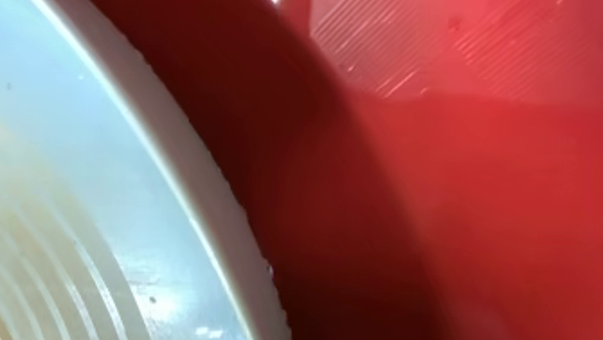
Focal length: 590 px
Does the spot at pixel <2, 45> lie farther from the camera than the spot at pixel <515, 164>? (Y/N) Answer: Y
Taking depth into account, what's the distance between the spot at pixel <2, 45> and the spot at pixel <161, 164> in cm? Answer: 3.9 cm
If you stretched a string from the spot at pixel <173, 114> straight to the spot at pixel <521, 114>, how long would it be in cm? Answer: 5.1 cm
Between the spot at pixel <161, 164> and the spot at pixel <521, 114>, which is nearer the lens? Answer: the spot at pixel <521, 114>
